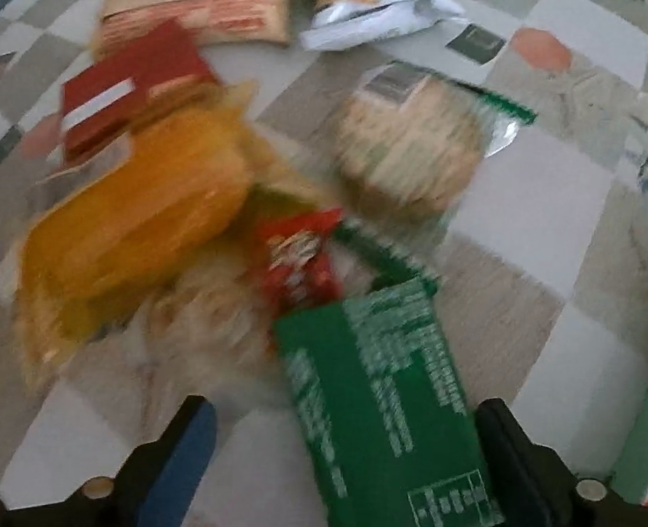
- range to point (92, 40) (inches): 6.7
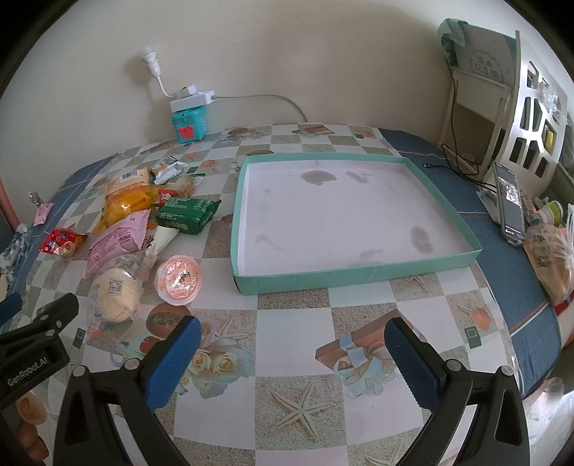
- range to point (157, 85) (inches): 15.1
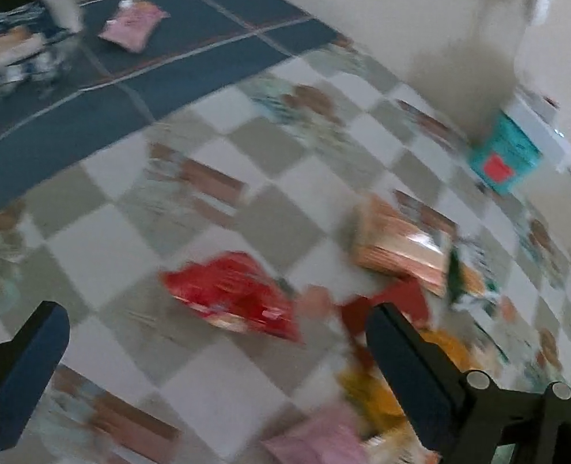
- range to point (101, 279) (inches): 8.6
